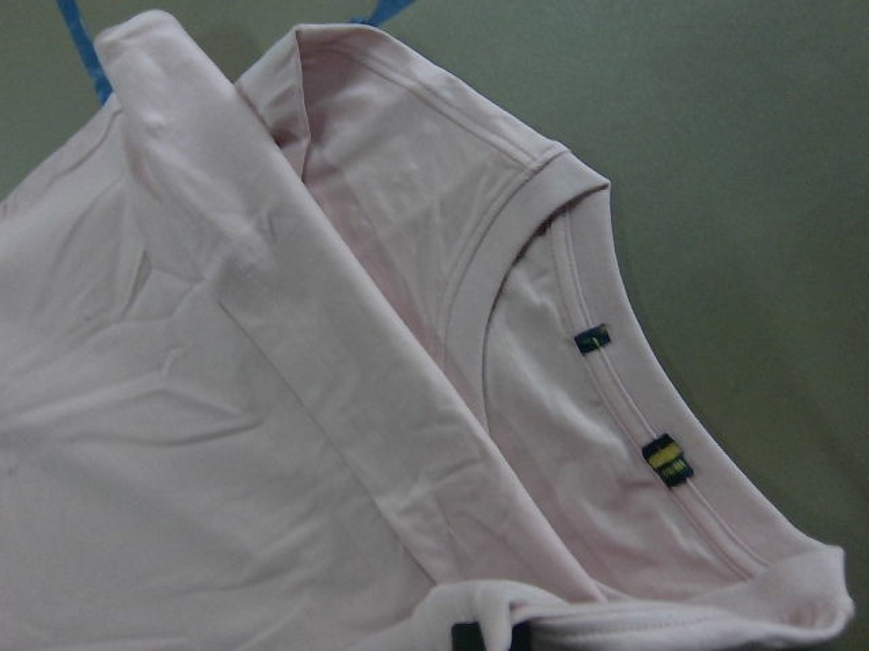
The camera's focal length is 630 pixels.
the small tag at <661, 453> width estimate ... 12 millimeters
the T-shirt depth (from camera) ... 258 millimeters
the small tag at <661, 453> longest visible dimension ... 17 millimeters
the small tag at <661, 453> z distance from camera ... 230 millimeters
